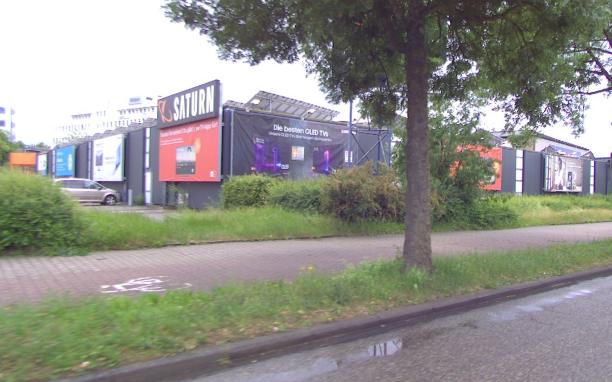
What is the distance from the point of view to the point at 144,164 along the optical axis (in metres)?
32.3

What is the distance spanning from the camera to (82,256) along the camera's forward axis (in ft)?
29.9

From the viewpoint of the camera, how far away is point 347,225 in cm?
1437

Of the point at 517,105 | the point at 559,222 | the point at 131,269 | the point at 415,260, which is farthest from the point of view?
the point at 559,222

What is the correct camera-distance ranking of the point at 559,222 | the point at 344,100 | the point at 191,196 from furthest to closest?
the point at 191,196 > the point at 559,222 > the point at 344,100

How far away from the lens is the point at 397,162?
21.3 m

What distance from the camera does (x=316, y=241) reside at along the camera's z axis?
40.7 ft

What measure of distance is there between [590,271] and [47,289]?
31.2ft

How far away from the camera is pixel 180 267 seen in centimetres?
850

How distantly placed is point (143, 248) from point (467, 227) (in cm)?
1183

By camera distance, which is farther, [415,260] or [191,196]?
[191,196]

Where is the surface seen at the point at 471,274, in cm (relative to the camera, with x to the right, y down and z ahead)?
(266, 129, 743)

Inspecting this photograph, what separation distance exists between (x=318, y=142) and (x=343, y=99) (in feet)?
46.7

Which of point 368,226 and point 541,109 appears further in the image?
point 368,226

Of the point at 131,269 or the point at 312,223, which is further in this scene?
the point at 312,223

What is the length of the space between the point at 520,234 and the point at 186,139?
17.2m

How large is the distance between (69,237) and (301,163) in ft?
51.9

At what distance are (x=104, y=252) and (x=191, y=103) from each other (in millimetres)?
15690

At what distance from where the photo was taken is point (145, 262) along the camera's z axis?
866cm

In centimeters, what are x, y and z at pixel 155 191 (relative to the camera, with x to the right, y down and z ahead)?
(-914, 6, 3003)

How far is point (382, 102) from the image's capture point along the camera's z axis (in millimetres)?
11065

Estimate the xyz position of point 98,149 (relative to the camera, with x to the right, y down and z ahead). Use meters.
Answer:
(-16.23, -3.10, 38.98)

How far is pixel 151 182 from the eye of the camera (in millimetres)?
30778
